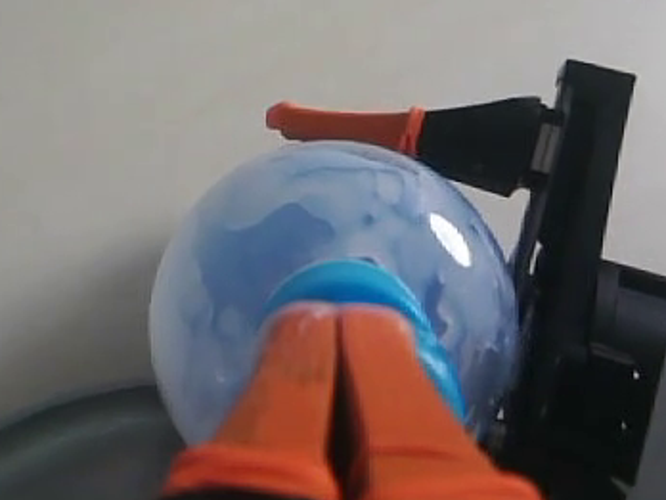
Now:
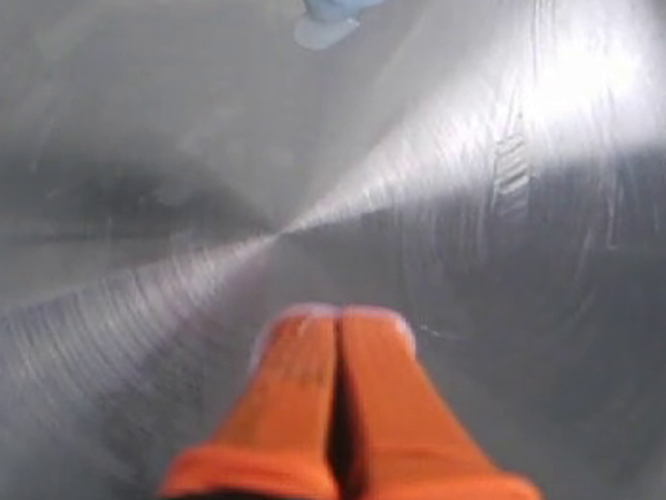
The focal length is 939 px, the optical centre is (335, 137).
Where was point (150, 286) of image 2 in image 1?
out of view
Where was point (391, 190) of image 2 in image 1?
out of view
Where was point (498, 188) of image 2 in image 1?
out of view
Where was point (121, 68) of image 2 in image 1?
out of view
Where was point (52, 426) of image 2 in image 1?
out of view
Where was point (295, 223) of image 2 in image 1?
out of view
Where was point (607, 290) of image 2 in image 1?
out of view
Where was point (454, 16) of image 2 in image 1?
out of view
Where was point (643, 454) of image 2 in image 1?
out of view
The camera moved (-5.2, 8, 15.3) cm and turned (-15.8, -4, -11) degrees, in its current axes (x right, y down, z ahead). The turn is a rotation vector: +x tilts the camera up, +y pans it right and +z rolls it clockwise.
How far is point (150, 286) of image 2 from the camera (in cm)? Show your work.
Same point in image 1: out of view, so can't triangulate
Depth by eye ~ 20.3 cm
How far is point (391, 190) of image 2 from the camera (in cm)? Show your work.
Same point in image 1: out of view, so can't triangulate
Depth by eye ~ 21.5 cm
